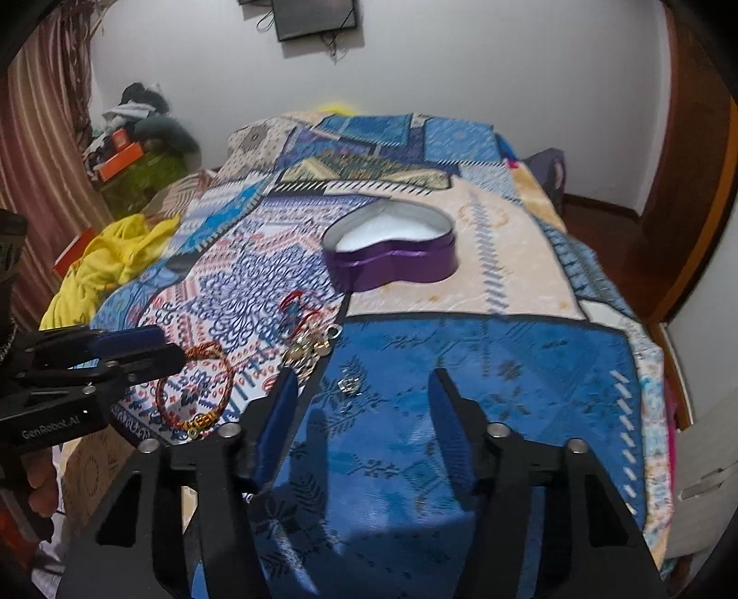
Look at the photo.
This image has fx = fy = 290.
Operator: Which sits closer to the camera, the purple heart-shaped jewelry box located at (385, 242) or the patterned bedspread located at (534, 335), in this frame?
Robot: The patterned bedspread
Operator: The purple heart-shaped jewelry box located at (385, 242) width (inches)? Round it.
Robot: 4 in
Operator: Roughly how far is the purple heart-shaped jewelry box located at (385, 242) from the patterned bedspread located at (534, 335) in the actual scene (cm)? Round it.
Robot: 11 cm
